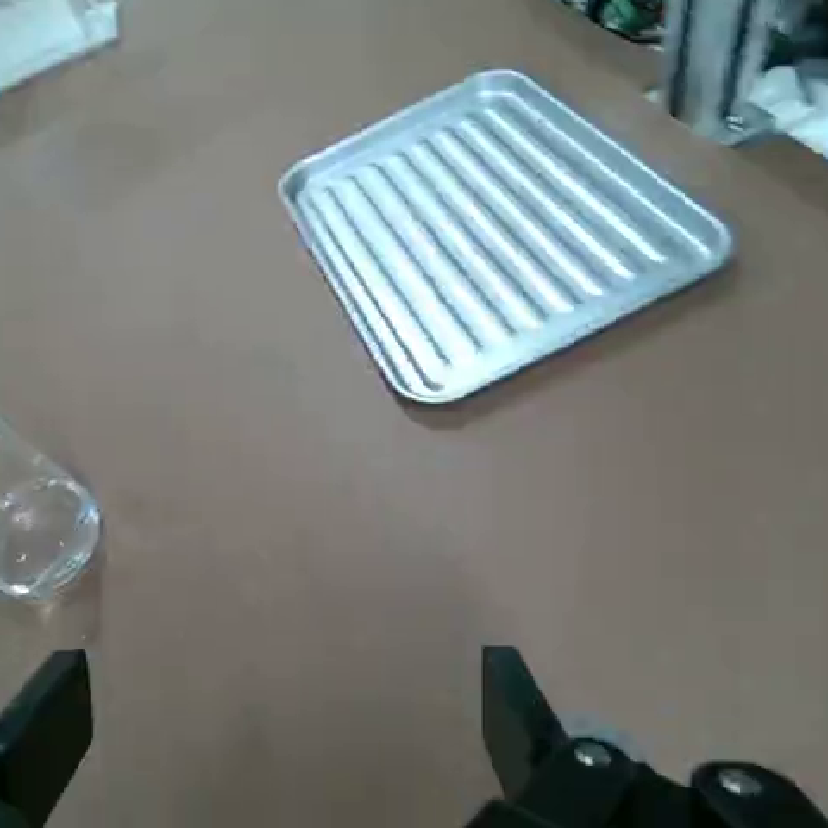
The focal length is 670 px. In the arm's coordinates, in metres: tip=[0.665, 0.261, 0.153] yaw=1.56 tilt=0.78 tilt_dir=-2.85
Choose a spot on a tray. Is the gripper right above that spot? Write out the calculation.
Tray: pixel (482, 232)
Where the gripper would land: (413, 751)
Gap right in the picture: about 0.068 m
Gap up in the picture: about 0.288 m
Picture right, in the arm's axes = (cos(yaw), sin(yaw)) = (cos(1.56), sin(1.56)) = (0.011, 1.000)
Picture up, in the arm's axes = (-sin(yaw), cos(yaw)) = (-1.000, 0.011)
Move = gap right * picture right + gap up * picture up = 0.068 * (0.011, 1.000) + 0.288 * (-1.000, 0.011) = (-0.287, 0.071) m
Goal = tip + move = (0.665, 0.261) + (-0.287, 0.071) = (0.378, 0.332) m
Length of the move = sqrt((-0.287)^2 + 0.071^2) = 0.296 m
Lined up (within 0.02 m)? 0.296 >= 0.02, so no
